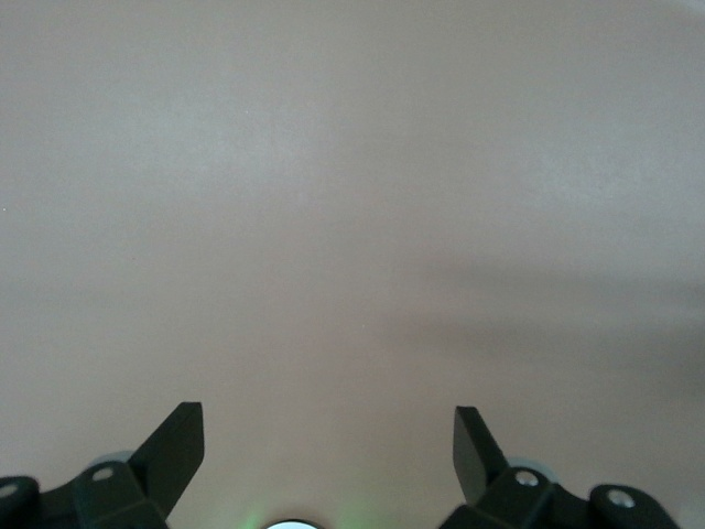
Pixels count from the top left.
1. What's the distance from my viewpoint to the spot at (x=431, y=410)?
about 25.7 inches
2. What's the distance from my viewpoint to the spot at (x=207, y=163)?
about 23.6 inches
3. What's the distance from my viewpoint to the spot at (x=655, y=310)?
about 24.7 inches
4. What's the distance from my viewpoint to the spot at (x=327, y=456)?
about 26.2 inches
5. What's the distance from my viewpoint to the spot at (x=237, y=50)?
about 22.7 inches
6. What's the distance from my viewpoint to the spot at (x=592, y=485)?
about 26.2 inches
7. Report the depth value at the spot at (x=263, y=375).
about 25.4 inches
